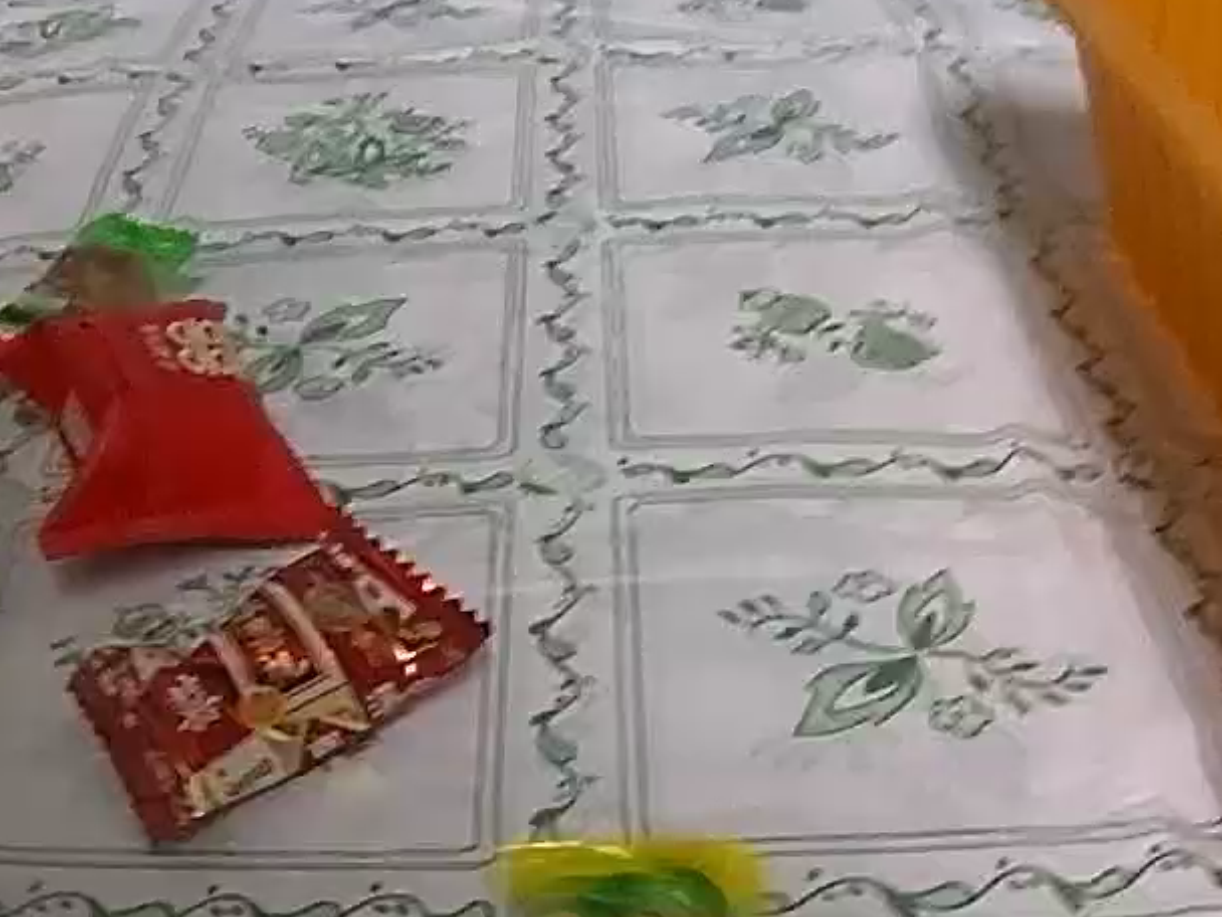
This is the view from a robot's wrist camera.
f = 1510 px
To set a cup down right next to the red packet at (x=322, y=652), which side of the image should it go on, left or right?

left

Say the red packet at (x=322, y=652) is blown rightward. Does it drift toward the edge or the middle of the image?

the middle

